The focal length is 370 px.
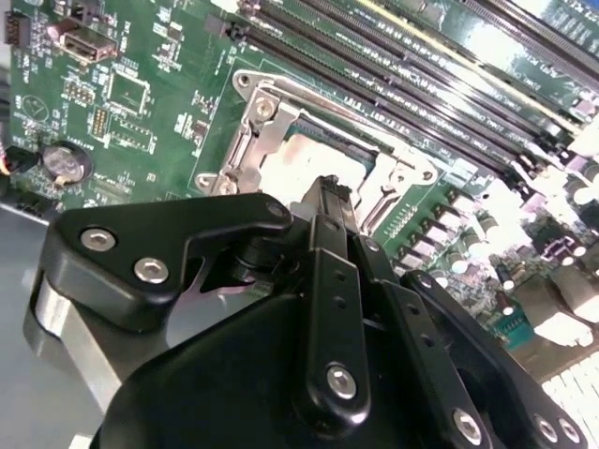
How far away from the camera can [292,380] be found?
66mm

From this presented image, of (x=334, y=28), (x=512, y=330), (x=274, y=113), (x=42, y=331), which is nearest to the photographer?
(x=42, y=331)

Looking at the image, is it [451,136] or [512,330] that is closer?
[451,136]

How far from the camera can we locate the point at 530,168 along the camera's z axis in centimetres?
15.8

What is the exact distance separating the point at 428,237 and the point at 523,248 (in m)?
0.054

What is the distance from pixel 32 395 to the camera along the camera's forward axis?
15.6cm

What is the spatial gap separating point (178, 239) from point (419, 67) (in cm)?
11.8

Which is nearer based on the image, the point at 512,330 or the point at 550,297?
the point at 550,297

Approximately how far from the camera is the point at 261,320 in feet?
0.254

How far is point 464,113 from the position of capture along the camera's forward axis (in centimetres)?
15.5

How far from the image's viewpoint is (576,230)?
0.186 m

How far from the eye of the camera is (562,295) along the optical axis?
19.1 cm

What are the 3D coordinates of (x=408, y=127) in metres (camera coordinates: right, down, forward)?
(0.047, -0.043, 0.161)

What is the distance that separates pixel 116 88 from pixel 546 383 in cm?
26.5

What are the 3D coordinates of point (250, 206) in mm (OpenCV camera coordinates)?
(-14, -5, 108)

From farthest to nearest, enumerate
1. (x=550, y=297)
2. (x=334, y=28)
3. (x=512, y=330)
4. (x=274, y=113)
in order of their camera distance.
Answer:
(x=512, y=330) > (x=550, y=297) > (x=274, y=113) > (x=334, y=28)

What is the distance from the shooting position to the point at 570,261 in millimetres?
184

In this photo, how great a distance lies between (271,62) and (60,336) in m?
0.124

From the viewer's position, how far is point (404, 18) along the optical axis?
137 millimetres

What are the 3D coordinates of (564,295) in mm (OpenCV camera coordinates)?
(137, 37, 190)

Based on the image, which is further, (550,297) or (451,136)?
(550,297)

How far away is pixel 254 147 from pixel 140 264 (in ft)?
0.347

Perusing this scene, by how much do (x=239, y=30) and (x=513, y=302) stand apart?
0.201 metres
